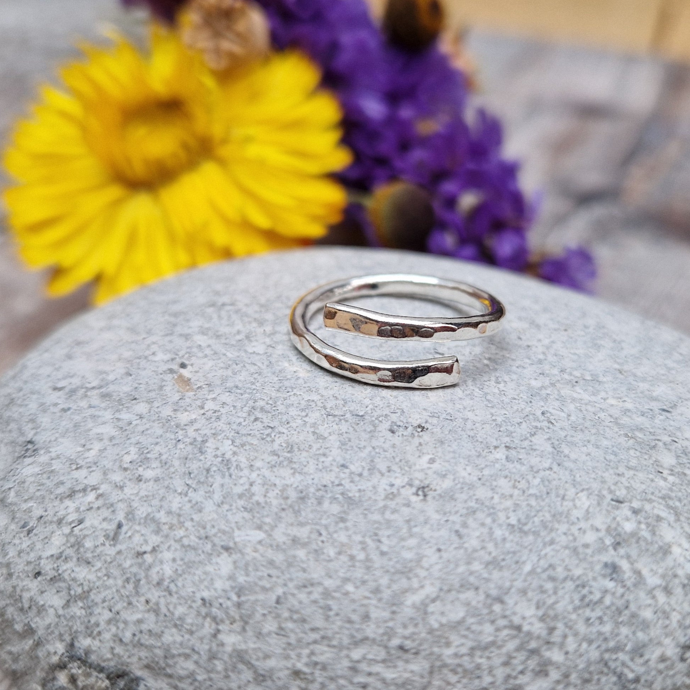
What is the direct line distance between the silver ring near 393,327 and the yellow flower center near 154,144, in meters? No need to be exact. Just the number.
0.05
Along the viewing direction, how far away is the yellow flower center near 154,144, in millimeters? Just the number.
138
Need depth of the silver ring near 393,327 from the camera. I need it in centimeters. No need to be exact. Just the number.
11
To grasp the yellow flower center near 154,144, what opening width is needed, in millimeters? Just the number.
13
